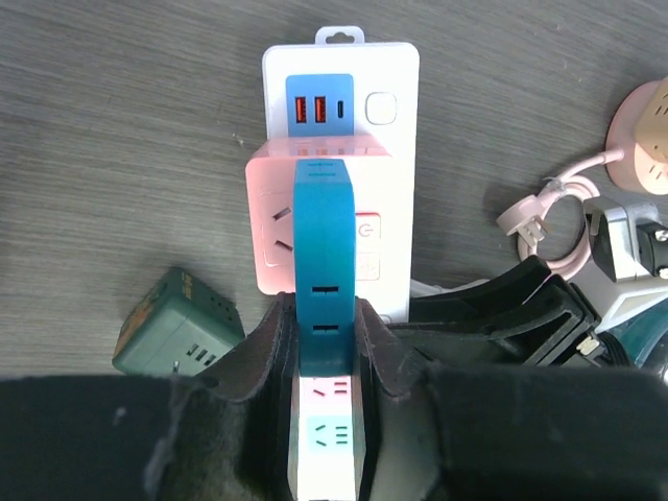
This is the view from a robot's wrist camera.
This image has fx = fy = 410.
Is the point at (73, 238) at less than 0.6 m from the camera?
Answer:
Yes.
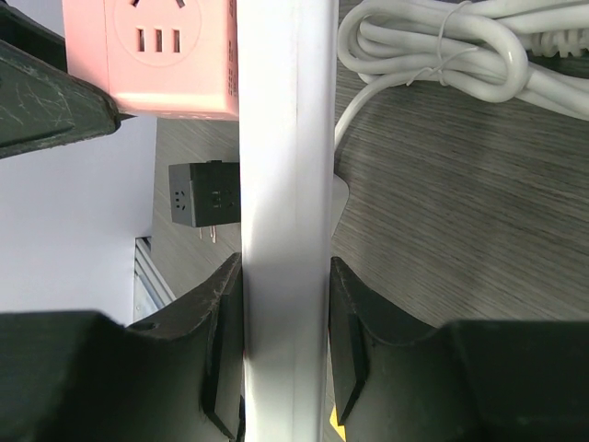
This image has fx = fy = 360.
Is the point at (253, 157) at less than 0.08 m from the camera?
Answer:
No.
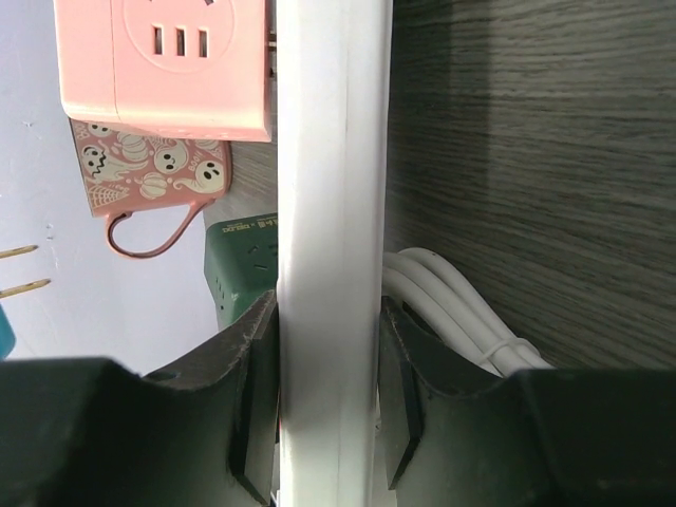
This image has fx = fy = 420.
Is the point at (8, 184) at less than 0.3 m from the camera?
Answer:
No.
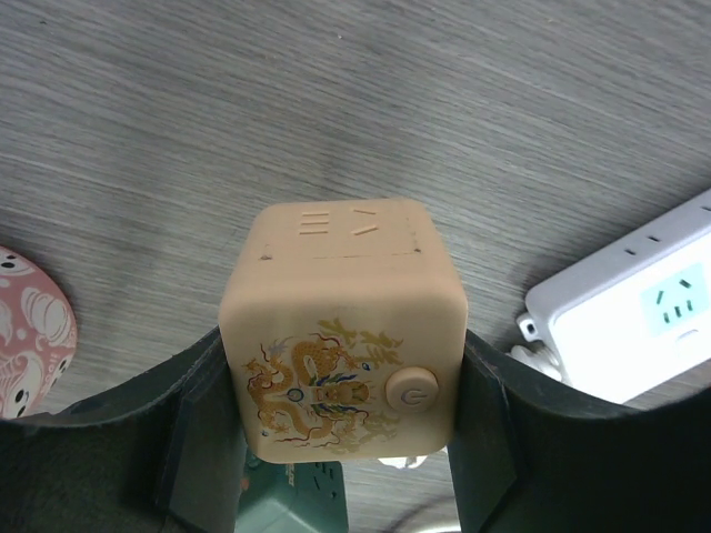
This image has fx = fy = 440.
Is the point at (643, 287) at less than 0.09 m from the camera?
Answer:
No.
